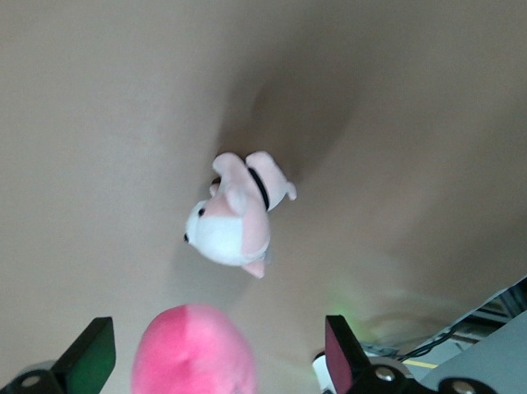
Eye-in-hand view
With respect to the gripper tips, the lateral displacement of the toy at pixel (192, 361) is 2.5 centimetres to the left.
To be in line with the puppy at pixel (236, 217), the fingertips should slide 0.4 centimetres to the right.
In the end effector frame, the vertical misalignment between the approach axis and the toy at pixel (192, 361) is 7.4 centimetres down.
The puppy at pixel (236, 217) appears at a camera distance of 45.4 centimetres.
